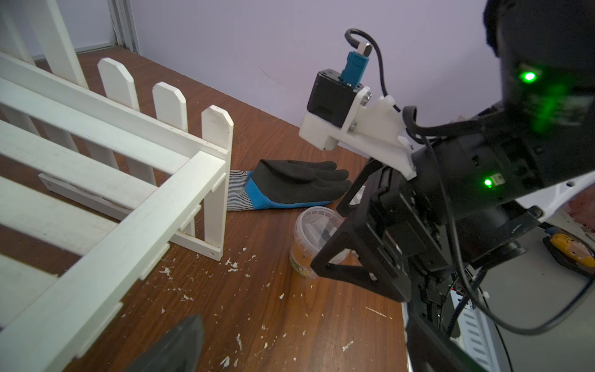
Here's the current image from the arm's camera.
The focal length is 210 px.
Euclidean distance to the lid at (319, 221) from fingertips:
6.5 in
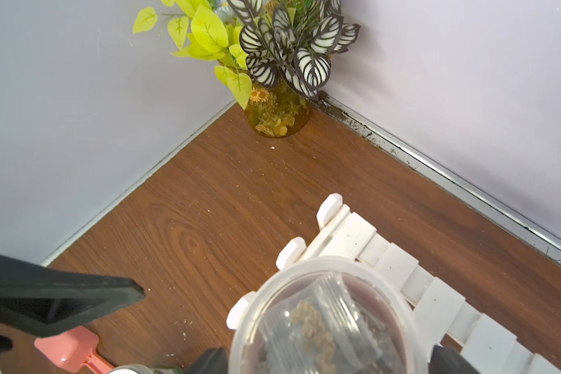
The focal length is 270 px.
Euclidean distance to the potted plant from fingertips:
14.3 in
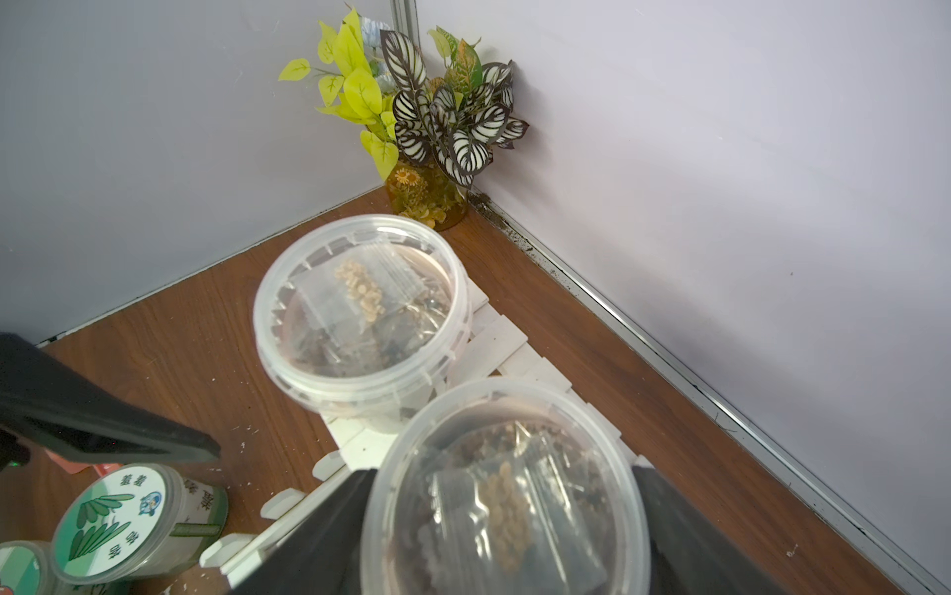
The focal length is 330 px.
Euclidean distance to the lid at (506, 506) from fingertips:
0.7 in
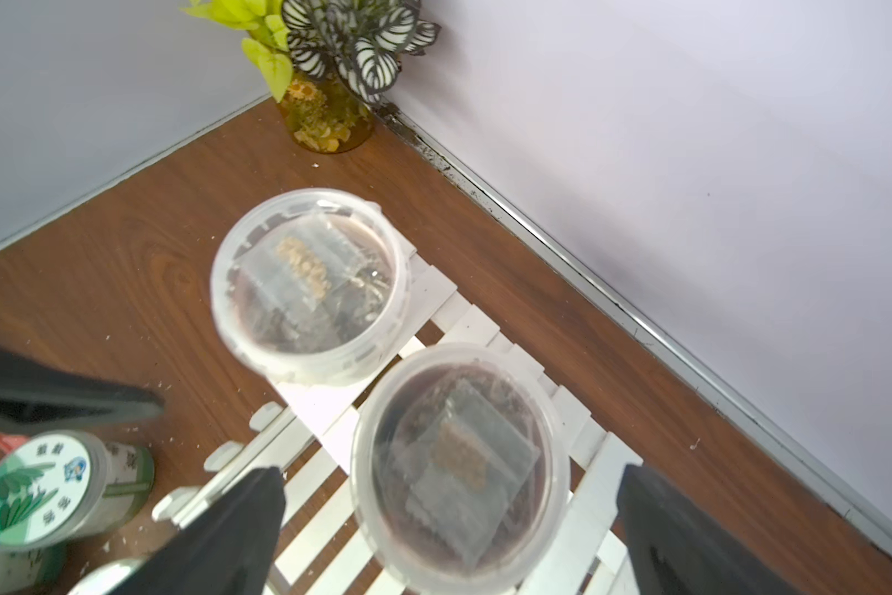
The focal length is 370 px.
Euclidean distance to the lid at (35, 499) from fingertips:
16.4 in
